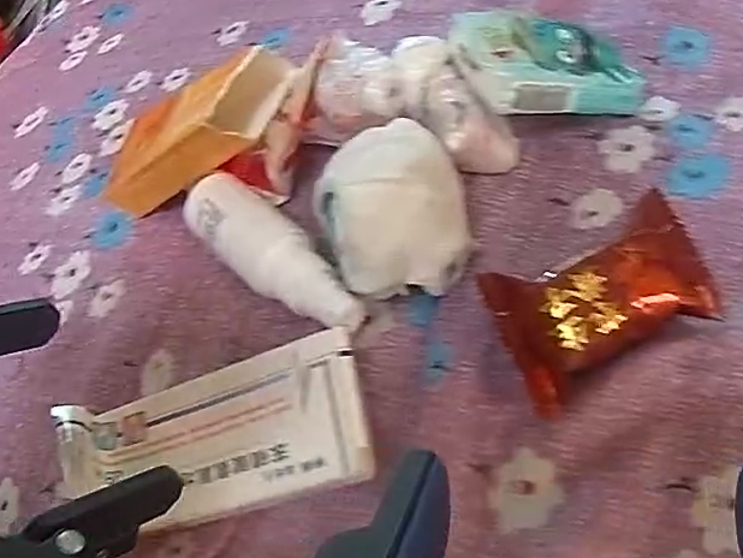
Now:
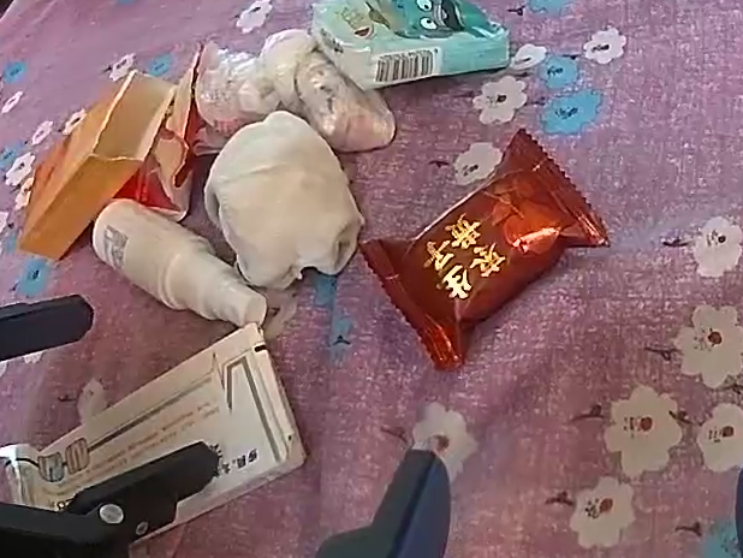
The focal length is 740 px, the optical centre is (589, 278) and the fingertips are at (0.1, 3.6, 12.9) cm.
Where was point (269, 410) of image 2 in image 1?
[345, 419]
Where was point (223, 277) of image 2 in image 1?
[321, 275]
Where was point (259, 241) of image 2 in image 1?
[375, 251]
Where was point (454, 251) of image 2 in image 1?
[576, 302]
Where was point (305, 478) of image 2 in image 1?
[377, 496]
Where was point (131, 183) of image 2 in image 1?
[235, 159]
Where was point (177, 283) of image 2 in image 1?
[271, 271]
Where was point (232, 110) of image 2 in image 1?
[354, 106]
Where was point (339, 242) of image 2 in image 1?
[450, 265]
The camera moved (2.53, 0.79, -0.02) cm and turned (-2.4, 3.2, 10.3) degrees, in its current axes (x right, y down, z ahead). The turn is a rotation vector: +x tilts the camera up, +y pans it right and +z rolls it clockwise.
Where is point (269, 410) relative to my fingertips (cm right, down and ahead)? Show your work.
Match in image 1: (345, 419)
Lens distortion: too large to triangulate
Estimated depth ~ 21.9 cm
Right of the camera ~ -10.3 cm
Down from the camera ~ 4.2 cm
Offset = (right, down, depth) - fingertips = (-10.3, 4.2, 21.9) - (0.1, 3.6, 12.9) = (-10.4, 0.6, 9.0) cm
If I closed now, would that point be between the fingertips? no
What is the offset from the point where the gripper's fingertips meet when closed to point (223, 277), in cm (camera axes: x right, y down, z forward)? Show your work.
Match in image 1: (321, 275)
Lens distortion: too large to triangulate
Estimated depth ~ 24.5 cm
Right of the camera ~ -13.3 cm
Down from the camera ~ -0.1 cm
Offset = (right, down, depth) - fingertips = (-13.3, -0.1, 24.5) - (0.1, 3.6, 12.9) = (-13.4, -3.7, 11.6) cm
If I closed now, would that point be between the fingertips? no
